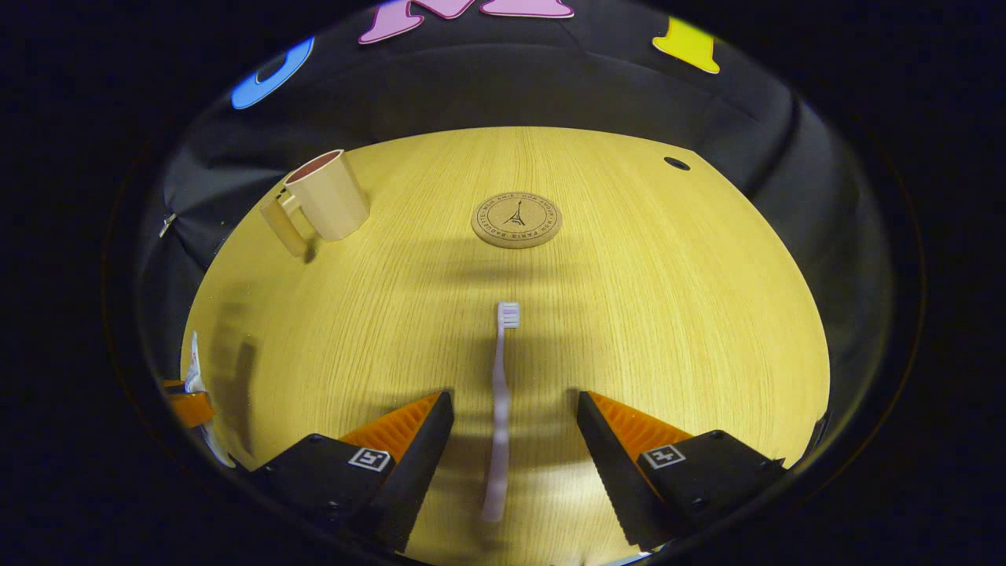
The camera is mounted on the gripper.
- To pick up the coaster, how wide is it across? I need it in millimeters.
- About 94 millimetres.
